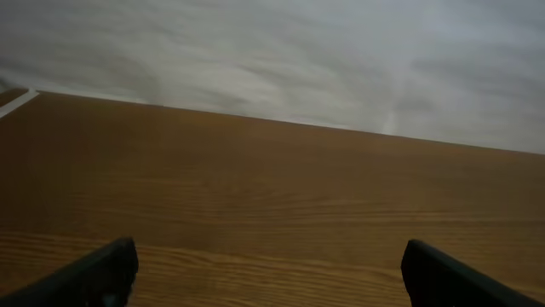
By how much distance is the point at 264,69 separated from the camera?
590mm

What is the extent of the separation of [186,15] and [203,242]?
44.7 cm

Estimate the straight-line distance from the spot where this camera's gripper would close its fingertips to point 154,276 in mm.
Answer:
226

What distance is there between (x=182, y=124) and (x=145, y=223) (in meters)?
0.285

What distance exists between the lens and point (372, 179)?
1.542ft

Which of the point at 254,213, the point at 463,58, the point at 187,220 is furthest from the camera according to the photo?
the point at 463,58

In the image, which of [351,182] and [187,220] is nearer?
[187,220]

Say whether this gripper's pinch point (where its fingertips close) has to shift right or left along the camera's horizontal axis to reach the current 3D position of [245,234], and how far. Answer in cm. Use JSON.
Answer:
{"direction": "left", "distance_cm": 2.5}

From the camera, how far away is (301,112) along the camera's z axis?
2.079 feet

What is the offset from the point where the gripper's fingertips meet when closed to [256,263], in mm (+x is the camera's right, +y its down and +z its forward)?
(-11, 83, 203)

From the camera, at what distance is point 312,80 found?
1.957 feet

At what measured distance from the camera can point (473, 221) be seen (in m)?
0.403

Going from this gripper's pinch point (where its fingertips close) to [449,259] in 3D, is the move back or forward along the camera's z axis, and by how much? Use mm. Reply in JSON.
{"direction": "back", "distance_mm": 18}

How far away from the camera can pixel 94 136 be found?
492mm

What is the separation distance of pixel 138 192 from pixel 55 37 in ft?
1.439

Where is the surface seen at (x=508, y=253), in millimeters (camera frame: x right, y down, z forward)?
(312, 128, 352)

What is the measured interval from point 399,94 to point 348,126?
0.127m

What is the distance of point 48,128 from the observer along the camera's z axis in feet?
1.633

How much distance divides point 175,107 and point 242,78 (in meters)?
0.172

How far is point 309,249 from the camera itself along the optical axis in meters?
0.324

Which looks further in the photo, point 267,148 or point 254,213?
point 267,148

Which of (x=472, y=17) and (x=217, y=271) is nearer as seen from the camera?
(x=217, y=271)

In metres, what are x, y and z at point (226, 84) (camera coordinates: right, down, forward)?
(-0.089, -0.153, 0.610)

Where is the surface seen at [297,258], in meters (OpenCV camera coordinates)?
(0.035, 0.118, 0.311)

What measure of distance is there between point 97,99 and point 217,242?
516 mm

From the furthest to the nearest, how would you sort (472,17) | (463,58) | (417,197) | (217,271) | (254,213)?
(463,58) → (472,17) → (417,197) → (254,213) → (217,271)

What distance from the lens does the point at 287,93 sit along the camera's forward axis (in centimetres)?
61.4
